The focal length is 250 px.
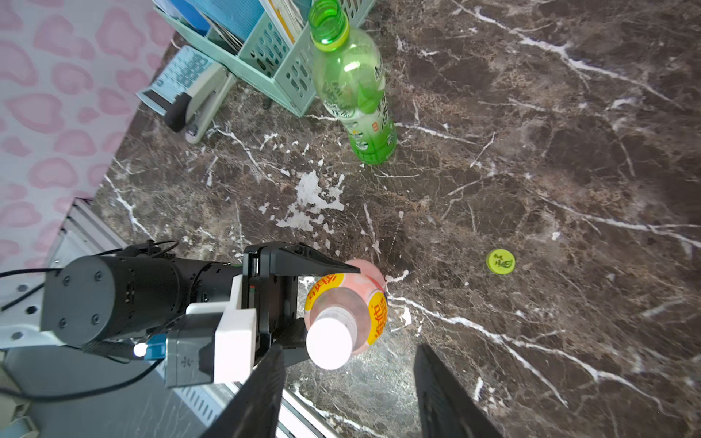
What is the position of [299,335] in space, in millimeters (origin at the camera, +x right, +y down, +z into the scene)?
(-47, 106, 239)

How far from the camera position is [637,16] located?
1.029 ft

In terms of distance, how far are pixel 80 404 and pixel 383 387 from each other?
0.60 metres

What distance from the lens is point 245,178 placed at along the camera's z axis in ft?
1.47

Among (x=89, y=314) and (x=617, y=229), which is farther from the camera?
(x=617, y=229)

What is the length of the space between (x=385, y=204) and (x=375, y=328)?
0.675ft

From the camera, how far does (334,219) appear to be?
39.0 cm

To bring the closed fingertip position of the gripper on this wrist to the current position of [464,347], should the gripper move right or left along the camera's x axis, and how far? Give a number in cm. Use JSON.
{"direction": "right", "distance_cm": 15.0}

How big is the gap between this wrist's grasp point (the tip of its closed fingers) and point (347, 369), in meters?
0.30

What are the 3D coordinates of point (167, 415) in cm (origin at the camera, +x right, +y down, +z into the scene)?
(-31.4, 31.6, 42.4)

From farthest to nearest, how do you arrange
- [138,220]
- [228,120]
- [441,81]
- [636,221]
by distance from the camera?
[138,220] > [228,120] > [441,81] > [636,221]

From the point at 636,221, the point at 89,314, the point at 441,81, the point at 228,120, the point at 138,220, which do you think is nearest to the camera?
the point at 89,314

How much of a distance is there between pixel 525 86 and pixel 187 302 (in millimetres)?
479

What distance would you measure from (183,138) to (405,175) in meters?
0.46

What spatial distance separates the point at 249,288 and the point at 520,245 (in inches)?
12.83

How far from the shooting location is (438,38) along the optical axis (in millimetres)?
383

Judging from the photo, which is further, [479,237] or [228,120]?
[228,120]

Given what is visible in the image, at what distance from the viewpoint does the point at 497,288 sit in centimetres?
31.7

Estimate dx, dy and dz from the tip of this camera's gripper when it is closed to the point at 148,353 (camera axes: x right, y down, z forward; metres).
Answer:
(-0.118, 0.023, 0.048)

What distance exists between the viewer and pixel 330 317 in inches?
6.08

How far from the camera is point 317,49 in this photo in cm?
20.9

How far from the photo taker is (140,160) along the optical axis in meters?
0.53

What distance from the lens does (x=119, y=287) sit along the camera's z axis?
7.06 inches

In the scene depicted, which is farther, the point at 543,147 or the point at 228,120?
the point at 228,120

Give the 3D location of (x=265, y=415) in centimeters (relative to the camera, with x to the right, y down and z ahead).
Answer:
(-2.6, 5.7, 7.6)

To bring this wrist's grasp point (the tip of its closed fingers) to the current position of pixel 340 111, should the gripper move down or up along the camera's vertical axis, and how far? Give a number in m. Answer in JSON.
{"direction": "up", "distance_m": 0.151}

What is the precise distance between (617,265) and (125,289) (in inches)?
19.43
